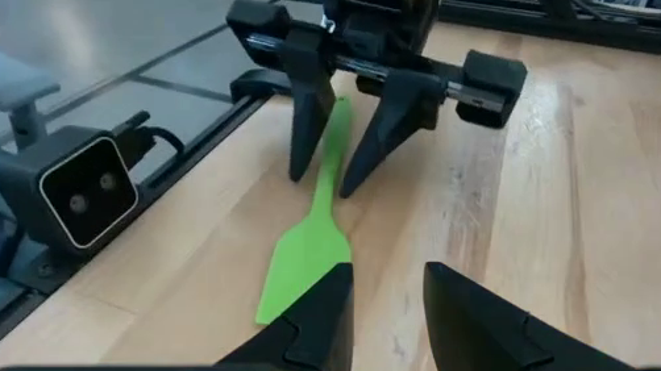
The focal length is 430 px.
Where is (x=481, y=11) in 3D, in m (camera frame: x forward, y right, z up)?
(0.476, 0.169, 0.195)

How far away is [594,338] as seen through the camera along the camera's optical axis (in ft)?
0.568

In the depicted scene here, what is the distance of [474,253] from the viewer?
21.2 cm

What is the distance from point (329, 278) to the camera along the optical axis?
9.2cm

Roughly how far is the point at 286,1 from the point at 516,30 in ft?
0.921

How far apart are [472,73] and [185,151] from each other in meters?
0.181

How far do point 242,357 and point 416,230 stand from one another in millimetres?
176

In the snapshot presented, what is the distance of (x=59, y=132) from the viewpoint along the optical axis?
0.194 metres

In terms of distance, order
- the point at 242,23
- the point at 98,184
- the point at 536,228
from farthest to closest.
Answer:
1. the point at 242,23
2. the point at 536,228
3. the point at 98,184

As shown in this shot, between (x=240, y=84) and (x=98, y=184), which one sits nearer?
(x=98, y=184)

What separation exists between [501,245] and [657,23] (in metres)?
0.397

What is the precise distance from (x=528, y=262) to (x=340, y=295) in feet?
0.526

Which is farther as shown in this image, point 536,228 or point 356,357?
point 536,228

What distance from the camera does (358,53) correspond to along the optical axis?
256 millimetres

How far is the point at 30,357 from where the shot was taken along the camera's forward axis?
169mm

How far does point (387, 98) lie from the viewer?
244 mm

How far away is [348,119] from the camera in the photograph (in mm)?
313

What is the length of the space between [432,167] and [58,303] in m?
0.212

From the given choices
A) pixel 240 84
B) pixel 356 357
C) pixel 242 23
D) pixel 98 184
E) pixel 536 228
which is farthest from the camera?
pixel 240 84

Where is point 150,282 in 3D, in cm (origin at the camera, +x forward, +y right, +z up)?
(19.7, -8.3, -4.5)

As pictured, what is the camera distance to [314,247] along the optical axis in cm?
21.2

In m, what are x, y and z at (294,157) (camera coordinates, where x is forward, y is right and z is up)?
(0.256, -0.021, 0.017)
